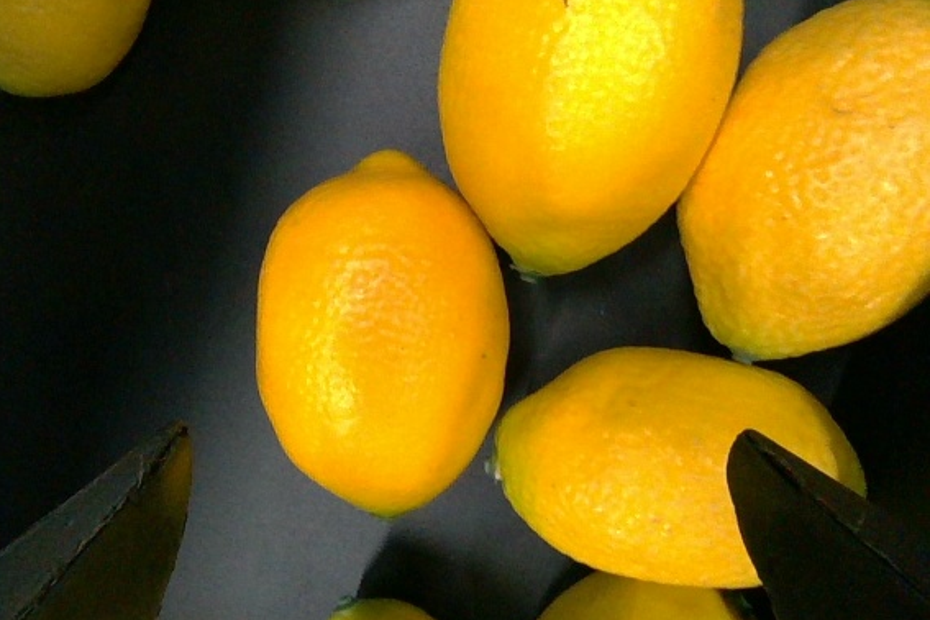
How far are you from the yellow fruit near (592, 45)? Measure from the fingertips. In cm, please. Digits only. 7.6
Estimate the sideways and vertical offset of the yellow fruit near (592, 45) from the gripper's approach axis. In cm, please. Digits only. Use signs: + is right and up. (2.6, 5.1)
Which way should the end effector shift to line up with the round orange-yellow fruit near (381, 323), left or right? left
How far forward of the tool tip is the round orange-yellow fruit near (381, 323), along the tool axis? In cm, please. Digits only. 3.7
